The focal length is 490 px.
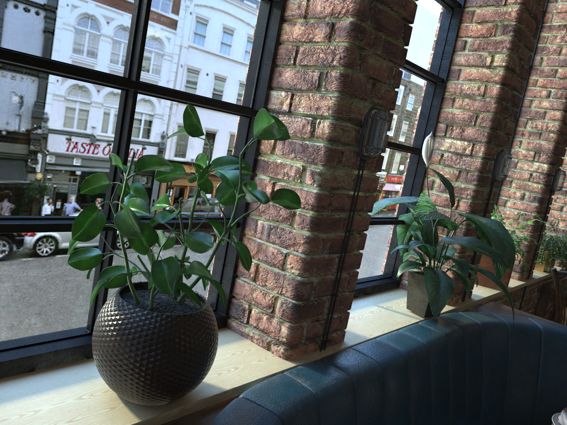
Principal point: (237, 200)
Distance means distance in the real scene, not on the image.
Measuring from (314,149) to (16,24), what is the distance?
2.55 ft

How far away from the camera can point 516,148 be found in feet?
10.4

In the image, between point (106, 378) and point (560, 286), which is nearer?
point (106, 378)

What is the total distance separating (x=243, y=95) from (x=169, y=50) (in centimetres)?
30

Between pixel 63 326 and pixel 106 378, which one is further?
pixel 63 326

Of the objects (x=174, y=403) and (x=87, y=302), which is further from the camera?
(x=87, y=302)

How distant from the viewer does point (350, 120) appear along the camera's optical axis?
136 cm

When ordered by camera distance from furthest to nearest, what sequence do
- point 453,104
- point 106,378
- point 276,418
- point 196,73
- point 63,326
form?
point 453,104, point 196,73, point 63,326, point 276,418, point 106,378

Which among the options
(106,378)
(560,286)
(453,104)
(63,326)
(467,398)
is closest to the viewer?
(106,378)

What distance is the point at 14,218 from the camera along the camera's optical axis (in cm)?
104

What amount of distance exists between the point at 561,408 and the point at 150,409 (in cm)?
200

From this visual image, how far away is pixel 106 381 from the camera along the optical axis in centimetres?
103

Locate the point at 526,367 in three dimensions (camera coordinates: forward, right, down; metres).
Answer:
(2.14, 1.27, 0.74)

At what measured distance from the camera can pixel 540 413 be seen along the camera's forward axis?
214 cm

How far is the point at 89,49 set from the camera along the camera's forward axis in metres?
1.08

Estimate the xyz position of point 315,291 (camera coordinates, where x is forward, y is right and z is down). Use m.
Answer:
(1.41, 0.23, 0.27)

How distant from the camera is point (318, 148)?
133 centimetres

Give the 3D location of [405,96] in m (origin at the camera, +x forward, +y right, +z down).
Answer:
(2.13, 0.73, -0.45)

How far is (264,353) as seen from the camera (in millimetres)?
1414

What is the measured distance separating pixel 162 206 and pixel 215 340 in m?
0.34

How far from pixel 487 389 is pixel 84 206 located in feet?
6.13

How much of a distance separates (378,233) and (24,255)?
1615 millimetres

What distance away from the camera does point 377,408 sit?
4.68 feet
